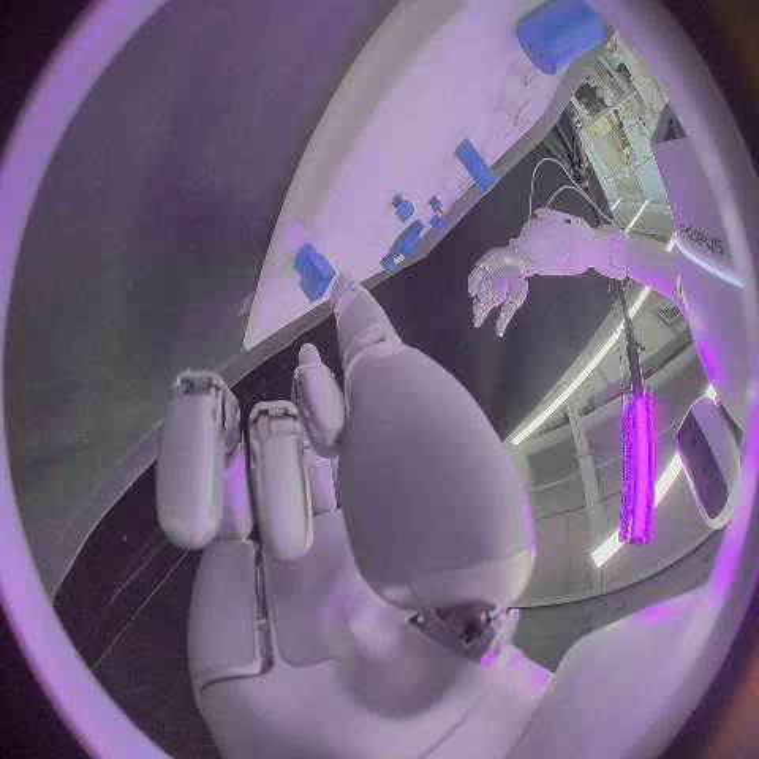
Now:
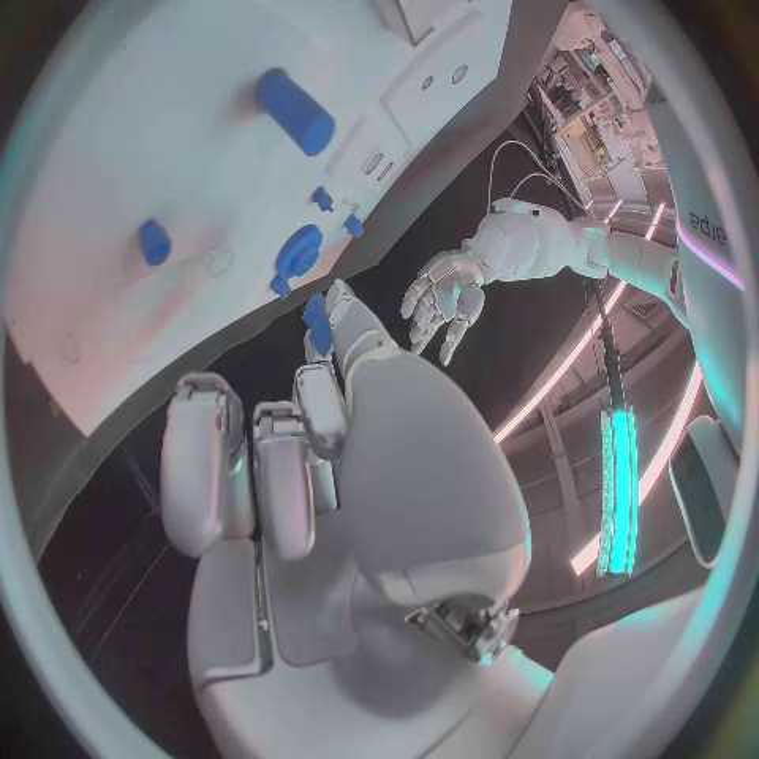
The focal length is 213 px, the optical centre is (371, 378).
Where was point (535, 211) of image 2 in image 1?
[567, 219]
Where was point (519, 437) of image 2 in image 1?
[544, 435]
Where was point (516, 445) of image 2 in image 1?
[540, 443]
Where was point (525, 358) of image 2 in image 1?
[555, 353]
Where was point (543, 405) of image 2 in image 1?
[569, 404]
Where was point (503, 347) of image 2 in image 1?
[535, 340]
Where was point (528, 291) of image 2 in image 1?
[559, 289]
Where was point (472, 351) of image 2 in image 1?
[506, 343]
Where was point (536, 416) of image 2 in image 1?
[562, 415]
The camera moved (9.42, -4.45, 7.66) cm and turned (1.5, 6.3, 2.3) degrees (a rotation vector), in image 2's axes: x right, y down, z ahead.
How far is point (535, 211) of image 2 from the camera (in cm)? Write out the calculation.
In image 1: (567, 219)
Lens distortion: too large to triangulate
Depth ≈ 24.4 cm
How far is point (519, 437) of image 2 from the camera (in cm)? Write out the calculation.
In image 1: (544, 435)
Lens distortion: too large to triangulate
Depth ≈ 264.3 cm
